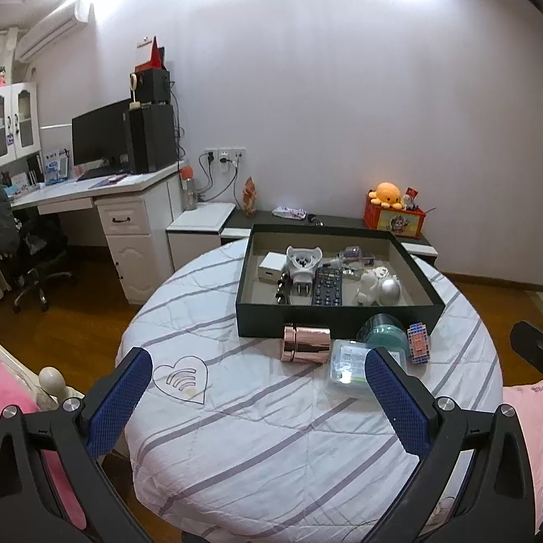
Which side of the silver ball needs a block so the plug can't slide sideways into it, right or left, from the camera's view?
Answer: Left
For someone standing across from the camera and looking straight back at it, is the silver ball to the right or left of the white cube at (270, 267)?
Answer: Left
